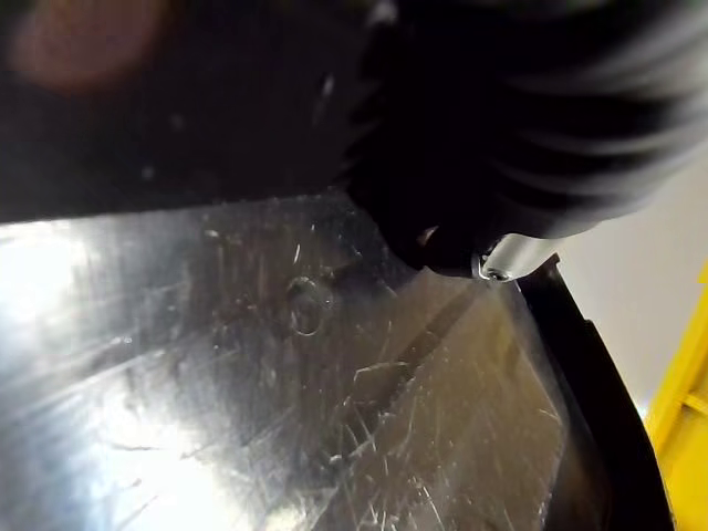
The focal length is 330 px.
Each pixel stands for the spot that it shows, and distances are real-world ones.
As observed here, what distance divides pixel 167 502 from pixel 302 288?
3.9 cm

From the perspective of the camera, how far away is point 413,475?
0.078 metres

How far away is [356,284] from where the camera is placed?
0.260 ft

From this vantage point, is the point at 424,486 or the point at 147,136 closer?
the point at 147,136

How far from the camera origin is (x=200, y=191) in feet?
0.181

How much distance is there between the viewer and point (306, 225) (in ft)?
0.236

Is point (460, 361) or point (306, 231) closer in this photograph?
point (306, 231)

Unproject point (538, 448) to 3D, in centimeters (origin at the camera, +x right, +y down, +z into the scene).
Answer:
(6.0, 5.9, 11.5)

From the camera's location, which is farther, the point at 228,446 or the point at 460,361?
the point at 460,361

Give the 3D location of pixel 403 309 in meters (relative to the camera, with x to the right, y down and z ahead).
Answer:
(0.011, 0.009, 0.088)

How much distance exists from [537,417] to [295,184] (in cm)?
11.5

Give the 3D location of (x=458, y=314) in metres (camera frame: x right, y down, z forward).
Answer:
(0.030, 0.012, 0.104)

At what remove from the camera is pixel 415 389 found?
0.085m

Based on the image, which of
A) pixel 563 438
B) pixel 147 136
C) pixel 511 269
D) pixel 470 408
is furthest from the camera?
pixel 563 438

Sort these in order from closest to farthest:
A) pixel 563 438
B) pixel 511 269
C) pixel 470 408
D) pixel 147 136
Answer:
pixel 147 136 < pixel 511 269 < pixel 470 408 < pixel 563 438

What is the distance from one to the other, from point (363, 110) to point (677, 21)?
4.4 centimetres

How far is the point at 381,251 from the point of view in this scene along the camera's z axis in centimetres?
8.6

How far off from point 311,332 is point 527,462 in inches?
3.57

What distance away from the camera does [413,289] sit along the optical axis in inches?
3.63

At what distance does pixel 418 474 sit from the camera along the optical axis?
79 millimetres

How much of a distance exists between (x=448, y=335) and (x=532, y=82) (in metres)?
0.071

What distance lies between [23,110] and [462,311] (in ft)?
0.336

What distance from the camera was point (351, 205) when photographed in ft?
0.261
